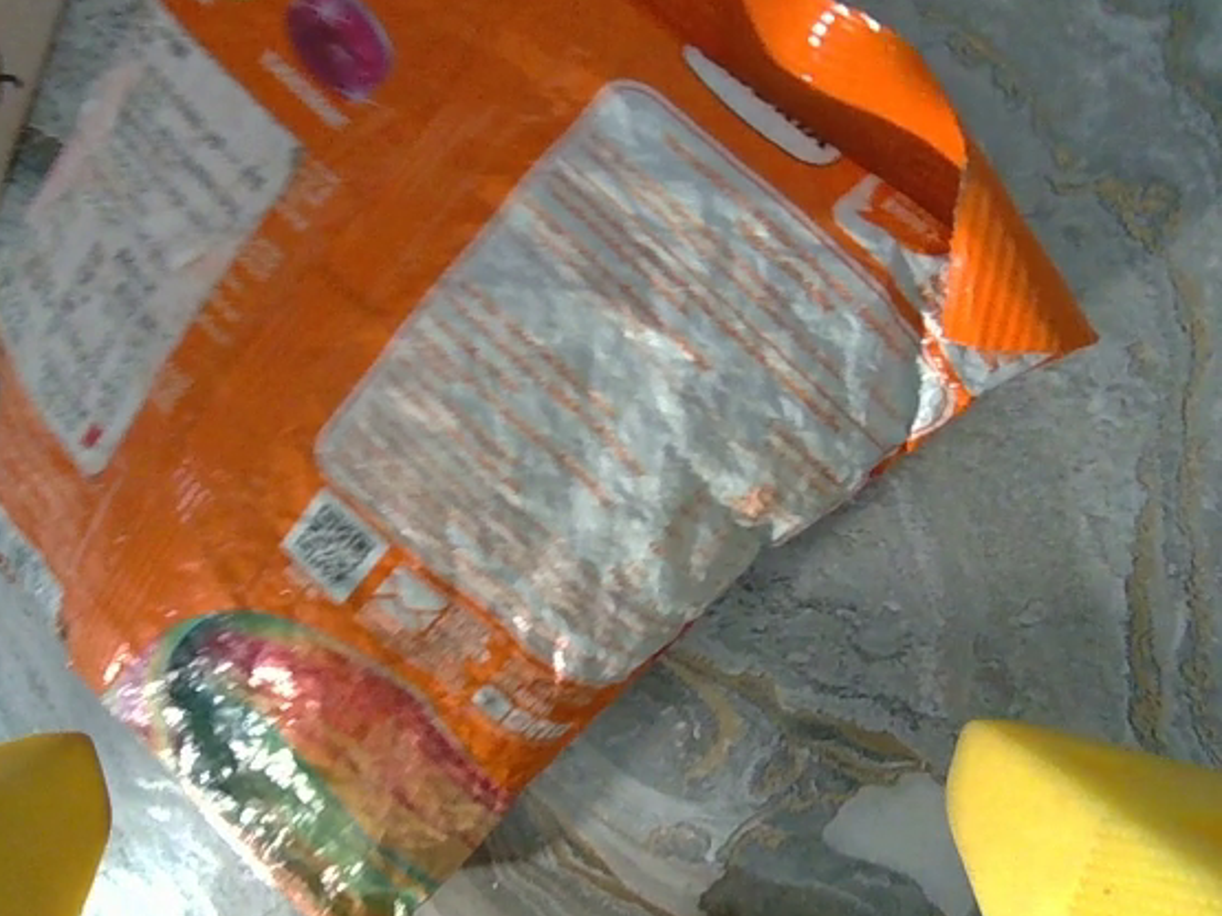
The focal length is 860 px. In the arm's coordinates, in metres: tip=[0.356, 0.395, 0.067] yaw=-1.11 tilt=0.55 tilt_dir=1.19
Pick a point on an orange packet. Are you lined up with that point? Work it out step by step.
Orange packet: pixel (485, 271)
Where the gripper would land: (593, 701)
Offset right in the image ≈ -0.009 m
Offset up in the image ≈ 0.056 m
Image right, in the arm's axes = (cos(yaw), sin(yaw)) = (cos(-1.11), sin(-1.11)) = (0.445, -0.896)
Image up, in the arm's axes = (-sin(yaw), cos(yaw)) = (0.896, 0.445)
Move = offset right × image right + offset up × image up = -0.009 × (0.445, -0.896) + 0.056 × (0.896, 0.445) = (0.046, 0.033) m
Goal = tip + move = (0.356, 0.395) + (0.046, 0.033) = (0.402, 0.428) m
Distance to move = √(0.046² + 0.033²) = 0.057 m
Lined up (within 0.02 m)? 0.057 ≥ 0.02, so no
